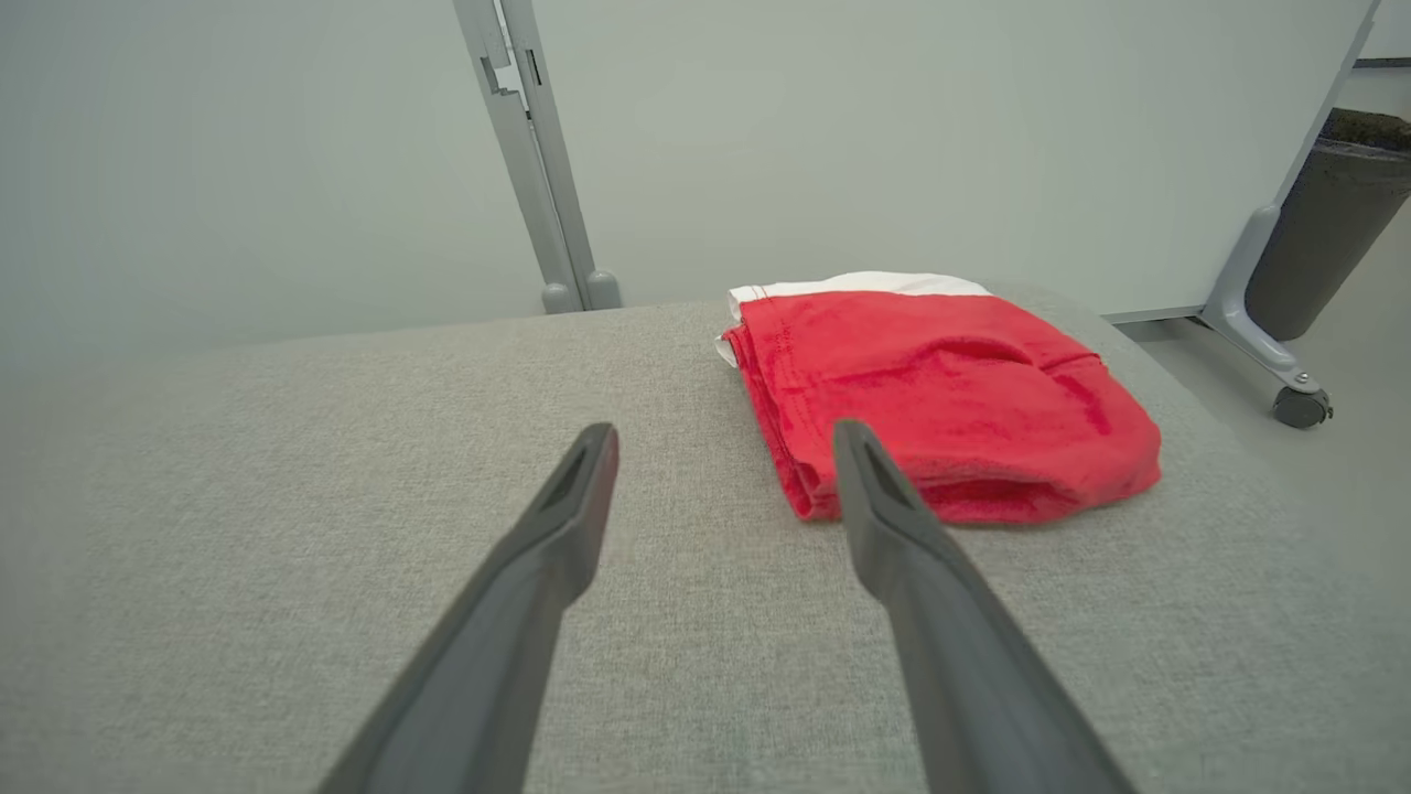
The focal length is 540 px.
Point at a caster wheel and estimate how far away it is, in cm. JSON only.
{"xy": [1301, 409], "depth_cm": 71.0}
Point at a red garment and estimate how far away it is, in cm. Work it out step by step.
Location: (1021, 439)
Opposite edges: (753, 402), (1146, 413)
Apparent size = √((1146 − 753)² + (413 − 402)²) = 393 px
True size ≈ 16.6 cm
Depth = focal length × true size / apparent size = 540 × 16.6 / 393 = 22.8 cm
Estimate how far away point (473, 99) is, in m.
0.570
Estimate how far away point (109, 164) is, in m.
0.584
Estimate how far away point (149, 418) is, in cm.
33.3
